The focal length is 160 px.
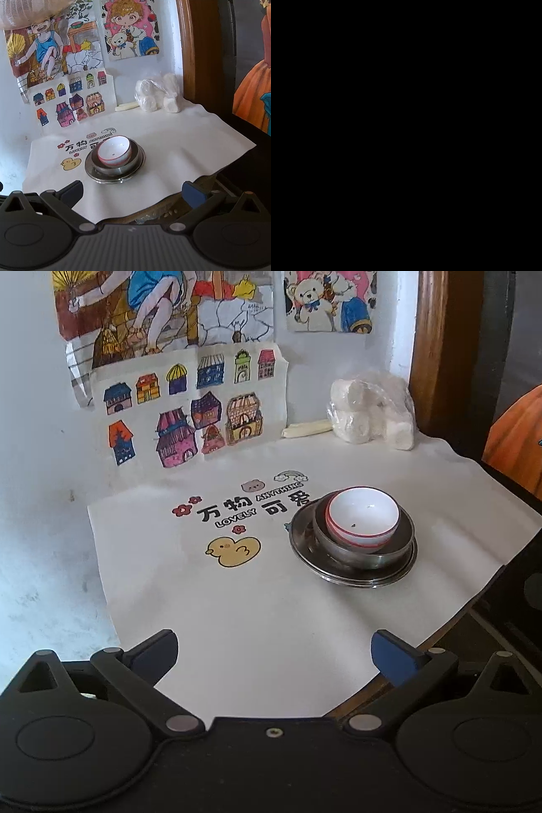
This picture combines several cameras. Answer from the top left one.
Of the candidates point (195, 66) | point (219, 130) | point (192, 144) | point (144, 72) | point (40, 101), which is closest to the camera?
point (192, 144)

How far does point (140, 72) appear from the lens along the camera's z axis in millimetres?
696

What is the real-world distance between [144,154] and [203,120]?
318 millimetres

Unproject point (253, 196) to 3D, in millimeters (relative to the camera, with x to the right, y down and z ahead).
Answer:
(72, 36, 68)

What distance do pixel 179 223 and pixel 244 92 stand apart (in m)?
0.841

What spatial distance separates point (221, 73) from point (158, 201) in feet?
2.510

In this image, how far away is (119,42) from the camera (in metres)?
0.585

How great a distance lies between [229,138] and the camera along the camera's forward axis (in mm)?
459

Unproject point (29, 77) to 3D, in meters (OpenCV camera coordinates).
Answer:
(-0.431, -0.246, 0.485)

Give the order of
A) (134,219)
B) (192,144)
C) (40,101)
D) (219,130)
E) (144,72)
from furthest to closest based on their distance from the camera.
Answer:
1. (144,72)
2. (40,101)
3. (219,130)
4. (192,144)
5. (134,219)

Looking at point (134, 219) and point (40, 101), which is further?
point (40, 101)

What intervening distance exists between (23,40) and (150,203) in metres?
0.714

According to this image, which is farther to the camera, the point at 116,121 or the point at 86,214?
the point at 116,121

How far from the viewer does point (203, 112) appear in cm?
62.5

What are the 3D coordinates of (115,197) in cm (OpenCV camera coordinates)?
(-4.8, 14.6, 33.9)

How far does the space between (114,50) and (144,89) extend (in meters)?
0.220

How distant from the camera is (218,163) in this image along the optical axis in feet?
1.251

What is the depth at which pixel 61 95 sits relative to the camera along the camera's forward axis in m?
0.588

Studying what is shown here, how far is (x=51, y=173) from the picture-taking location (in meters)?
0.427

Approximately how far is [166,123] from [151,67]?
12.31 inches

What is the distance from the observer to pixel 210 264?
0.031 meters

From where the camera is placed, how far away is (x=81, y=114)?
0.670 metres

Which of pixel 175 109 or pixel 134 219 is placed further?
pixel 175 109
